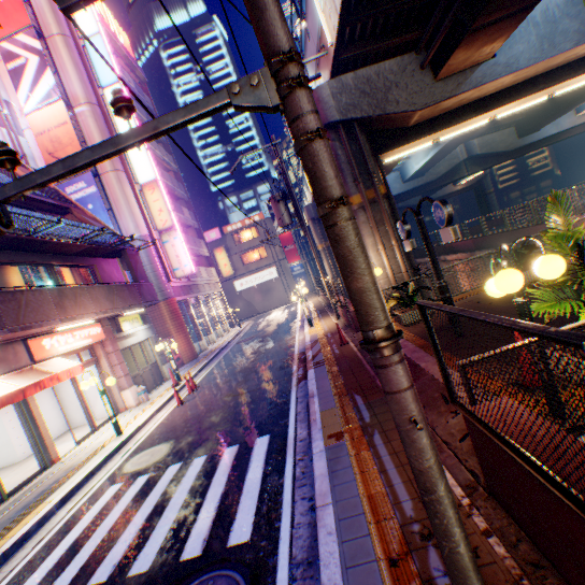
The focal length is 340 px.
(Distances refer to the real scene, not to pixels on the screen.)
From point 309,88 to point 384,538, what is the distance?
167 inches

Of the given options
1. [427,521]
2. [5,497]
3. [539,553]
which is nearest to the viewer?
[539,553]

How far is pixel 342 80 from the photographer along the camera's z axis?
13073 mm

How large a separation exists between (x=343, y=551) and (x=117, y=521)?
4.89m

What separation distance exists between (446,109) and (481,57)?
1.79 meters

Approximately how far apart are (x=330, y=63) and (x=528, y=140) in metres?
31.0

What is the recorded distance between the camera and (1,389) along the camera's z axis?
8727 millimetres

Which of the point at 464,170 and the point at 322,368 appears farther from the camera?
the point at 464,170

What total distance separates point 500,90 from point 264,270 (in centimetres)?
3555

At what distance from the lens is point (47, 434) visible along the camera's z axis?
10420 mm

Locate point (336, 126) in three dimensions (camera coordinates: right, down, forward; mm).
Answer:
(1625, -6311, 13527)

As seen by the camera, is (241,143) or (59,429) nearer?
(59,429)

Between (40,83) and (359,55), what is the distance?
2050 cm

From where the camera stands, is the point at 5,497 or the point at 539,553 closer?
the point at 539,553

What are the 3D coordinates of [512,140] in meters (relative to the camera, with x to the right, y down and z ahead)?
(20.75, -14.33, 34.36)

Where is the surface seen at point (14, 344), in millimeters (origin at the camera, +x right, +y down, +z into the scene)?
(-8558, 1617, 10110)

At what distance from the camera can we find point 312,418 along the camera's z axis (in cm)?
724

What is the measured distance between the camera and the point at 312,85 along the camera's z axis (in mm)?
16086

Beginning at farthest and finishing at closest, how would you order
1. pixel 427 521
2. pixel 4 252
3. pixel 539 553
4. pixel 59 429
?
pixel 59 429 > pixel 4 252 > pixel 427 521 > pixel 539 553

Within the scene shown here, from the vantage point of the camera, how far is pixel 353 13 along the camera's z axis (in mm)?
10478

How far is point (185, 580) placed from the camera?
4.22m

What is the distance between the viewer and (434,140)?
609 inches

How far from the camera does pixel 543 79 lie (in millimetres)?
14301
